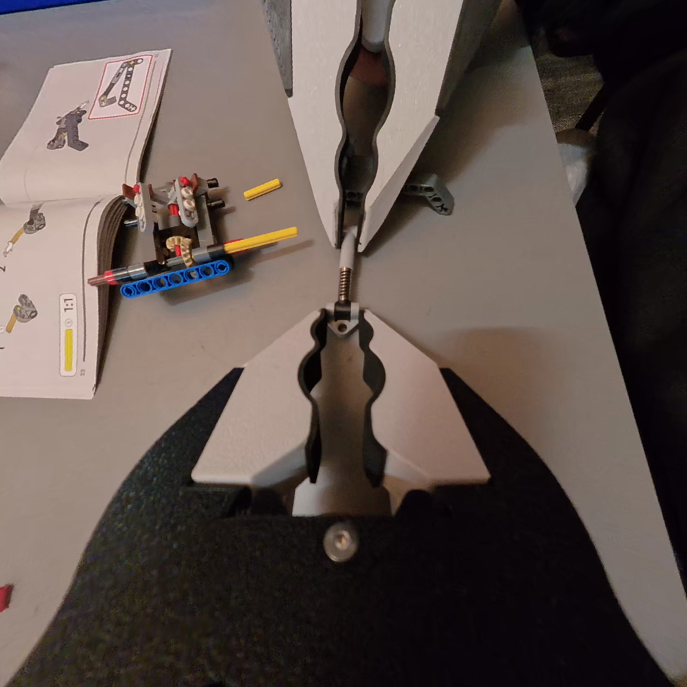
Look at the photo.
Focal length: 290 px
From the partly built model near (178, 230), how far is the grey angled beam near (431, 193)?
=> 14.5 cm
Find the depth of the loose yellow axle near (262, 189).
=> 17.9 cm
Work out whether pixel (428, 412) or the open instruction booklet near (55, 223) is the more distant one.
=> the open instruction booklet near (55, 223)
